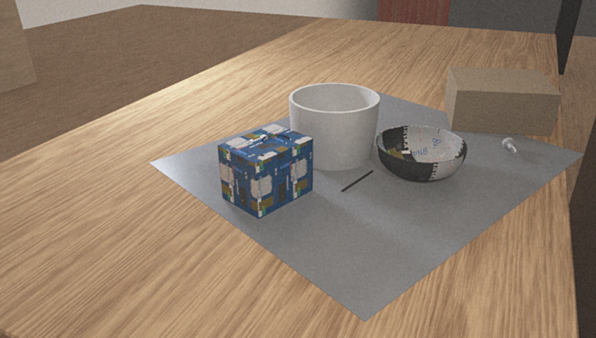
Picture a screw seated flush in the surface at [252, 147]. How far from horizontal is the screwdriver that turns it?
90 degrees

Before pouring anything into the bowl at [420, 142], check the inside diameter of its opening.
12.6 centimeters

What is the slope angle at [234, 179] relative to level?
90 degrees

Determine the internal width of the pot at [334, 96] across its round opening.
12.7 centimeters

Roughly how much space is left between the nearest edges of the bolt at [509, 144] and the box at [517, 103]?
5.9 centimeters

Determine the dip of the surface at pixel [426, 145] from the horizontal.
54 degrees

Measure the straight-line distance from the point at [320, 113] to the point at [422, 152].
18.7 centimeters

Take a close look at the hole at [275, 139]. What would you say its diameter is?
3.7 centimeters

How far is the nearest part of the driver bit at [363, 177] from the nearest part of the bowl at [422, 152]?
1.7 centimeters

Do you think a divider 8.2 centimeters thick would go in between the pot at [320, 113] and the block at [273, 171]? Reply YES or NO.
NO

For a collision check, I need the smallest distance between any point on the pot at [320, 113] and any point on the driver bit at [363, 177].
2.3 centimeters

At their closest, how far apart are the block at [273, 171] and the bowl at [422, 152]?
10.2 centimeters

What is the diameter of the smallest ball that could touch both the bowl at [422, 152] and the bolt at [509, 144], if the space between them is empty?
9.5 centimeters

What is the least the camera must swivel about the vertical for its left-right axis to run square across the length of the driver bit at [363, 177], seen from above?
41 degrees

